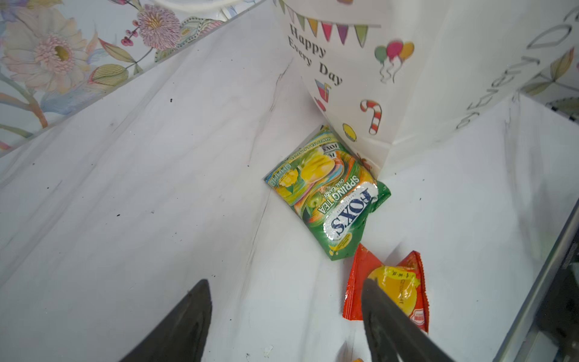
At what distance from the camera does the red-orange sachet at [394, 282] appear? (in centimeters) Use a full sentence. The red-orange sachet at [394, 282] sits 23.4 cm from the camera.
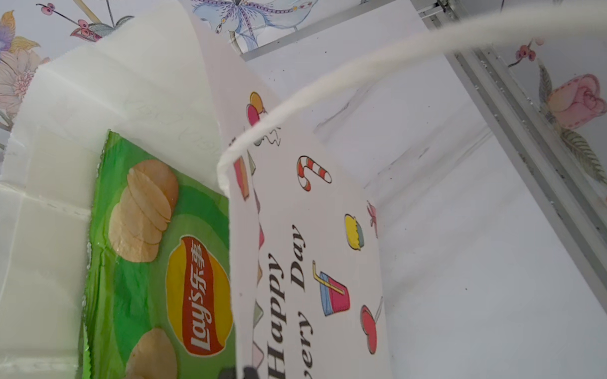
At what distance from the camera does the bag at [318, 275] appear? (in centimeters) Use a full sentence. The bag at [318, 275] sits 17.9 cm from the camera.
